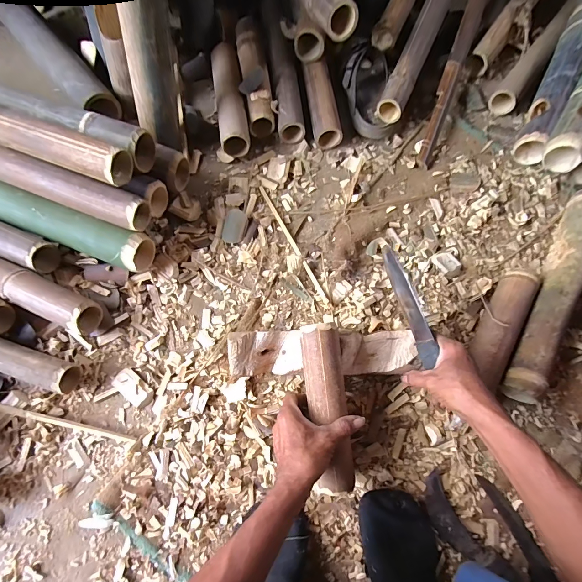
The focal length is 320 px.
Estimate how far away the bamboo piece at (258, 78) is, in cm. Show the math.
Edge pixels: (245, 16), (263, 138)
Actual span ≈ 25.3 cm
Span in the image = sqrt((263 - 245)^2 + (138 - 16)^2) = 123 px
Distance = focal length * actual span / span in the image = 320 * 25.3 / 123 = 65.8 cm
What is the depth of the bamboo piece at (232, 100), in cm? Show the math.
Edge pixels: (223, 42), (237, 158)
Actual span ≈ 23.7 cm
Span in the image = sqrt((237 - 223)^2 + (158 - 42)^2) = 117 px
Distance = focal length * actual span / span in the image = 320 * 23.7 / 117 = 64.8 cm
